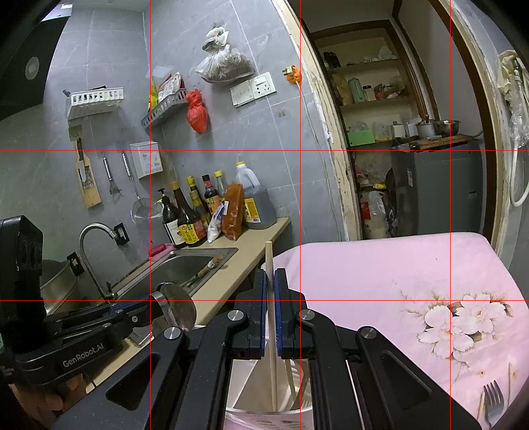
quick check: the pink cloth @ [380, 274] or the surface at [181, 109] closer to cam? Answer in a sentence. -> Between the pink cloth @ [380, 274] and the surface at [181, 109], the one that comes first in depth is the pink cloth @ [380, 274].
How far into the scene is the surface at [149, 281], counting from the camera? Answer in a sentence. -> Along the camera's viewing axis, the surface at [149, 281] is 647 mm out.
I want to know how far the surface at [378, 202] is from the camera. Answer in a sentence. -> The surface at [378, 202] lies at roughly 1420 mm from the camera.
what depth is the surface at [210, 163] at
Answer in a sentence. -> The surface at [210, 163] lies at roughly 826 mm from the camera.
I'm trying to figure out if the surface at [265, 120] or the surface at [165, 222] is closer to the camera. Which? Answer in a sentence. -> The nearer to the camera, of the surface at [265, 120] and the surface at [165, 222], is the surface at [265, 120].
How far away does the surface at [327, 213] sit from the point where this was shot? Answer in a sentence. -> The depth of the surface at [327, 213] is 714 mm.
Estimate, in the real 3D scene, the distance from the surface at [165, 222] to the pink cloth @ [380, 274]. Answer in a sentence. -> A string stretched from the surface at [165, 222] to the pink cloth @ [380, 274] would measure 774 mm.
